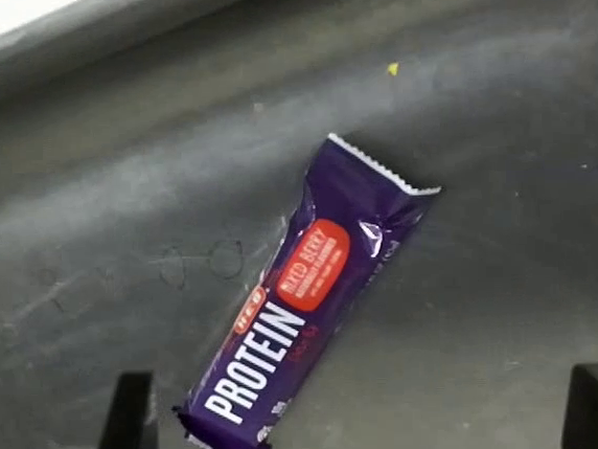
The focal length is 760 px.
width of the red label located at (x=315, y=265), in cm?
2.0 centimetres
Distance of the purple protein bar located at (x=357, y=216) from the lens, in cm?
28.8 centimetres
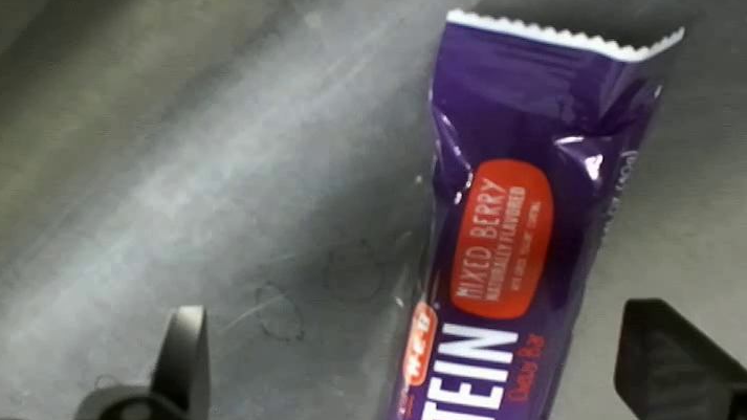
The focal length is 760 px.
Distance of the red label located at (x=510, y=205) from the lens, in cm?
16.4 centimetres
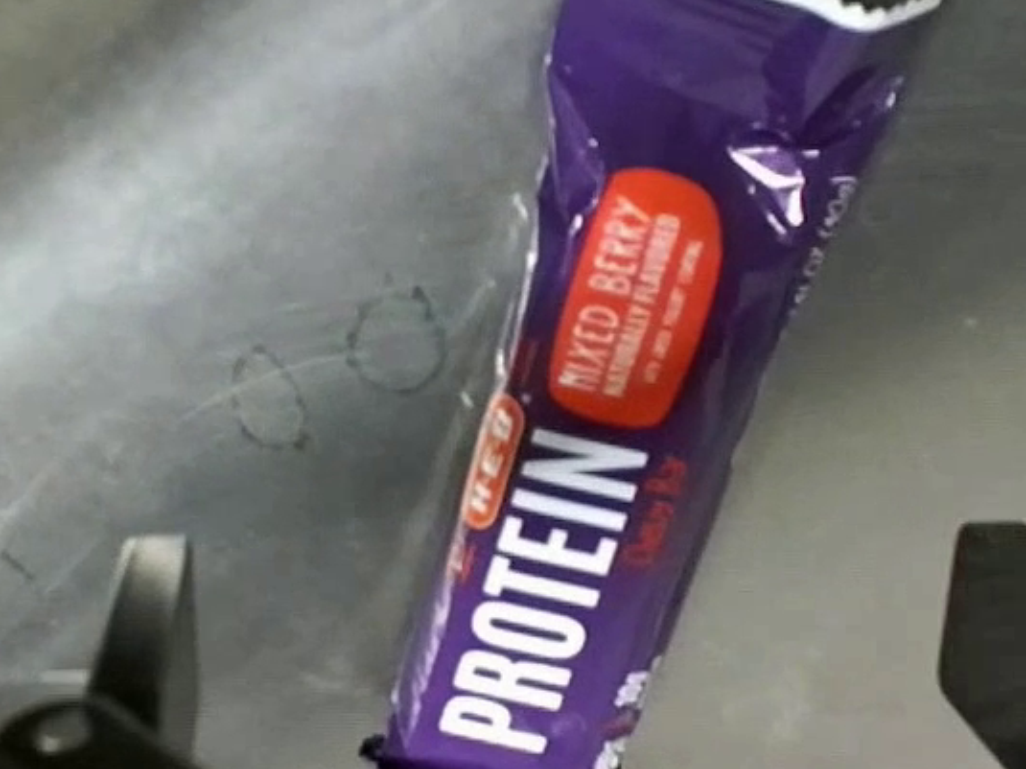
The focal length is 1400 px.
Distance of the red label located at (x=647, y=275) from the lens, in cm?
19.3 centimetres
